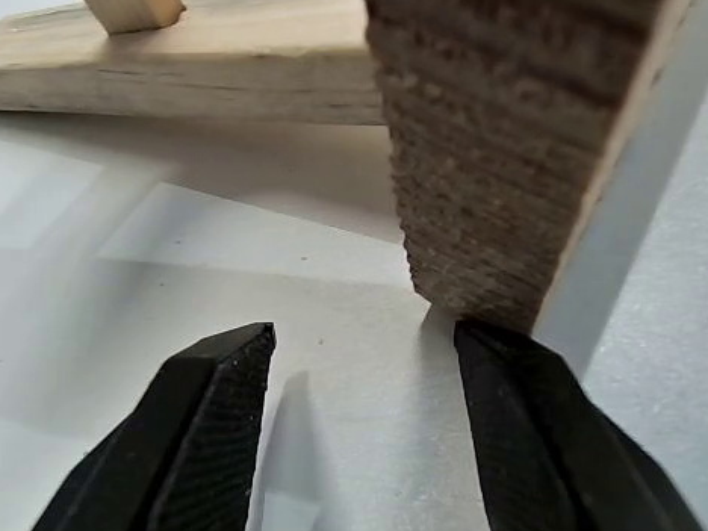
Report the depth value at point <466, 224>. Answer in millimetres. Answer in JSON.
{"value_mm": 72}
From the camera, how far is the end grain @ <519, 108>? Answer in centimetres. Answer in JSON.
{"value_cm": 5.5}
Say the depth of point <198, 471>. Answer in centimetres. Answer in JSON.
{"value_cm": 6.1}
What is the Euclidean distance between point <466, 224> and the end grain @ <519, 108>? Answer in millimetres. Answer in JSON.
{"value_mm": 21}
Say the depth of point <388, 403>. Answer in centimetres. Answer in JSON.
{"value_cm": 9.9}
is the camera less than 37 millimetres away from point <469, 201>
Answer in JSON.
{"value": false}
